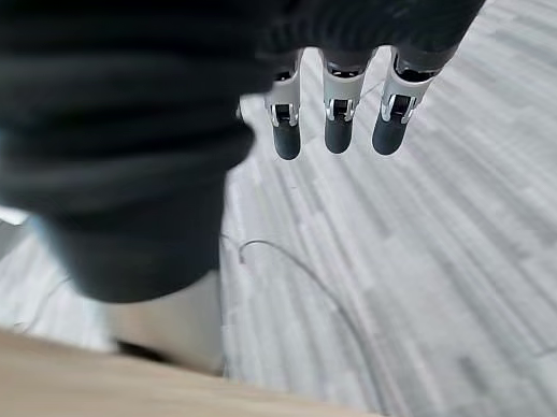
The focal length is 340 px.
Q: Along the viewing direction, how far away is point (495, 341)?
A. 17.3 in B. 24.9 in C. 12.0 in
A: B
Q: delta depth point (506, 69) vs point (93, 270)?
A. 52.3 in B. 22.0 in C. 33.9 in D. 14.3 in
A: C
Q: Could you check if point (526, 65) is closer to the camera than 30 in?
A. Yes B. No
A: B
